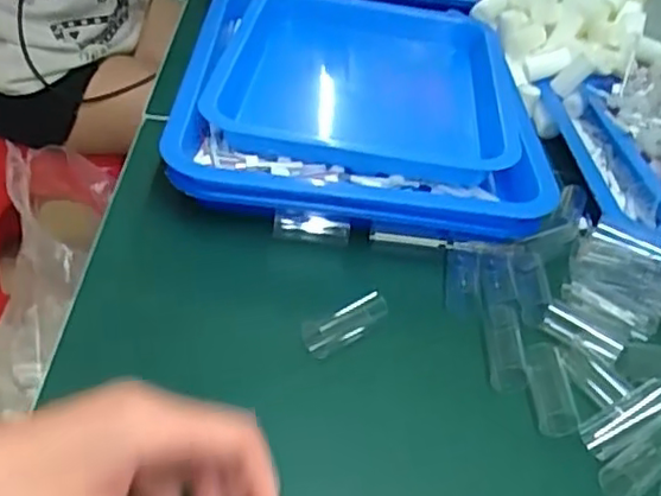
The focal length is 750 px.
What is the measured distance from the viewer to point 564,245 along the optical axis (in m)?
0.521

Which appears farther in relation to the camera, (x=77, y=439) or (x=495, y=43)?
(x=495, y=43)

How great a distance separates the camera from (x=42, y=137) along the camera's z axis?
1041 mm

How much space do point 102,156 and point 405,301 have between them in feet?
2.431

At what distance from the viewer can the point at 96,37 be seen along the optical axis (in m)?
1.060

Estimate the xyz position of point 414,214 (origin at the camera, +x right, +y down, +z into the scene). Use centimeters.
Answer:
(5.4, -2.2, 48.0)

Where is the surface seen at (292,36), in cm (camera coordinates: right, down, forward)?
(-3.6, -19.9, 70.8)

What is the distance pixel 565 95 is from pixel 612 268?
0.236m

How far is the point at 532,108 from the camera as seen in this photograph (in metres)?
0.670

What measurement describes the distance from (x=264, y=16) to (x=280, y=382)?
1.368 ft

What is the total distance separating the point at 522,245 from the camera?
50.1 centimetres

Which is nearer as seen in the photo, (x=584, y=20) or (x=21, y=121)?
(x=584, y=20)

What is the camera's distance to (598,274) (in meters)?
0.499

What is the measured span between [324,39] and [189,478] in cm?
52.3

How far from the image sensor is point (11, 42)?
974 millimetres

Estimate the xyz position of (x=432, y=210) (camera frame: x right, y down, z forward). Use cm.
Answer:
(6.5, -2.4, 47.9)

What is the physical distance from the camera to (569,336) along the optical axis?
0.454 m

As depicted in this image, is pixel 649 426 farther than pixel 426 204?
No

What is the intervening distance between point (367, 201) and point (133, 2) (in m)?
0.804

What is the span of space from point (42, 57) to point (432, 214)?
2.398 ft

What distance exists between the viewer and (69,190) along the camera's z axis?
112.5 centimetres

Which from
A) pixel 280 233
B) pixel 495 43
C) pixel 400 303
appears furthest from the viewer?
pixel 495 43

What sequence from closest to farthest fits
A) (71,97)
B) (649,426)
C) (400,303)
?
(649,426), (400,303), (71,97)
